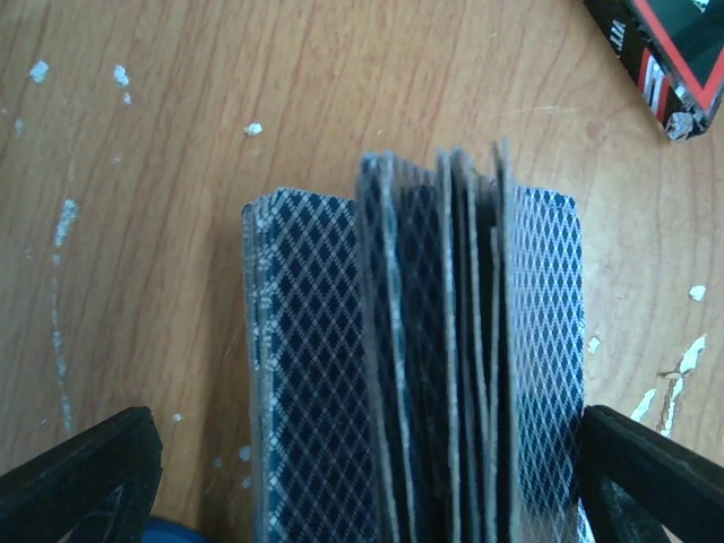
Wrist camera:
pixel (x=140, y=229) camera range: 99 millimetres
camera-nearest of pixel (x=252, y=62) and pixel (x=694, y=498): Pixel (x=694, y=498)
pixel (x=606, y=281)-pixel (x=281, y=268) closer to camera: Pixel (x=281, y=268)
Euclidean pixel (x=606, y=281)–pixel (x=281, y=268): 80 millimetres
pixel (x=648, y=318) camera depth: 107 millimetres
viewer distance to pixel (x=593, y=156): 108 millimetres
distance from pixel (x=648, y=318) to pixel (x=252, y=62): 113 millimetres
